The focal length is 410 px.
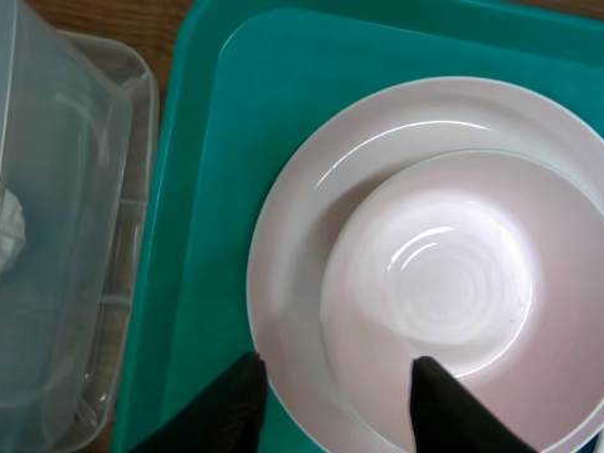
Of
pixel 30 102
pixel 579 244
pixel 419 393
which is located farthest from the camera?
pixel 30 102

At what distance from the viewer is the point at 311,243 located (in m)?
0.192

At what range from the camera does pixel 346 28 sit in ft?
0.641

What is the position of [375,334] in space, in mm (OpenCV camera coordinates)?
(33, 48, 179)

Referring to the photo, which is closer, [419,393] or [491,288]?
[419,393]

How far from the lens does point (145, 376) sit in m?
0.195

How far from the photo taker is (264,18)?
7.74 inches

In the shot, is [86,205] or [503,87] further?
[86,205]

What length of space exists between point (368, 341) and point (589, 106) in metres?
0.160

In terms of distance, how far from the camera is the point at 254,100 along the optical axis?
198 mm

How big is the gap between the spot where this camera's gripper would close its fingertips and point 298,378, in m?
0.103

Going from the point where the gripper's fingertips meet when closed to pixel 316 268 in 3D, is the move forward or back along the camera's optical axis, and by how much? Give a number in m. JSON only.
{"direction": "forward", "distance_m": 0.098}

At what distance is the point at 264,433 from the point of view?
20.1 cm

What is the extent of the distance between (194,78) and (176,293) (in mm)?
100

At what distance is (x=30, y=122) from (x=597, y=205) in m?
0.257

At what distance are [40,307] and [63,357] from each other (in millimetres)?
26

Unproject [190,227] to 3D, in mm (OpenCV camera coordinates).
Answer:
(-52, 0, 200)

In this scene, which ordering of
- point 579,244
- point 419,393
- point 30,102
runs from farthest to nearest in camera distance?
point 30,102, point 579,244, point 419,393

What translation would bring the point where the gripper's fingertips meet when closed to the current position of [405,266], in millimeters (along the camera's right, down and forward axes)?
(39, -16, 87)

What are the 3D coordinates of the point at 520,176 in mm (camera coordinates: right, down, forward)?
(96, -22, 171)

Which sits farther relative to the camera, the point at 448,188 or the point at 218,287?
the point at 218,287

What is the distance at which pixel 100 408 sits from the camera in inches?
7.96

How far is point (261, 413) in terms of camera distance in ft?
0.312

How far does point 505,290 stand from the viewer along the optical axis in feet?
0.600

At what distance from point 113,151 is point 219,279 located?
0.254ft

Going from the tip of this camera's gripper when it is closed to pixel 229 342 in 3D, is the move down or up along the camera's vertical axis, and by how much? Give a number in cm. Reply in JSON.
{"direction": "down", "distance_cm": 2.2}

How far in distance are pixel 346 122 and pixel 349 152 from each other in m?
0.015
